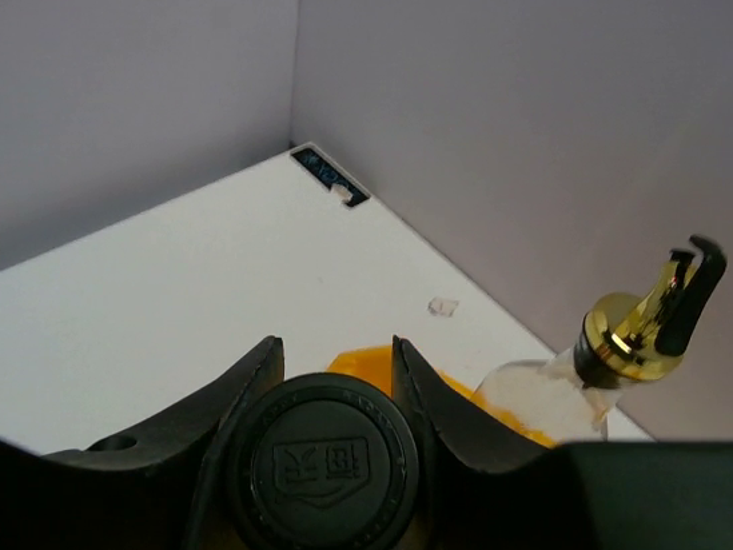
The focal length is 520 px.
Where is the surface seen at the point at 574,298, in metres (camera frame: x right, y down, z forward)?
(0.185, 0.021, 0.465)

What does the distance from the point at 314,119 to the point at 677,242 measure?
0.408 m

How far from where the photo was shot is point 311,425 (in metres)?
0.086

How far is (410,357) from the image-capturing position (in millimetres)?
125

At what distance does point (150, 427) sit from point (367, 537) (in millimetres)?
38

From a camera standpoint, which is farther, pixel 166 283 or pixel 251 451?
pixel 166 283

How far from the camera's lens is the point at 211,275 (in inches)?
19.42

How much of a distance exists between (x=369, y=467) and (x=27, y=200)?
20.01 inches

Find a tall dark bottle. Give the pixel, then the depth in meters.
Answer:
[323, 473], 0.083 meters

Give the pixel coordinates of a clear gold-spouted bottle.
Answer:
[625,338]

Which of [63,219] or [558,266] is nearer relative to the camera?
[558,266]

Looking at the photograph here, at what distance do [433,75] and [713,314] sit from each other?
29.9 centimetres

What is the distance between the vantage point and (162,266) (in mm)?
489

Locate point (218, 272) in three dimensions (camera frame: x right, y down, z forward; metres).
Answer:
(-0.141, -0.002, 0.497)

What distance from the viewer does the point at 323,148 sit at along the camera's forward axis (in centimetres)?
63.6

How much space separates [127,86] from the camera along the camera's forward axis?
47.3cm

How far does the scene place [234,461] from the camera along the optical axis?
85 mm

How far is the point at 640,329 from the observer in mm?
183

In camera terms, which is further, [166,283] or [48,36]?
[166,283]
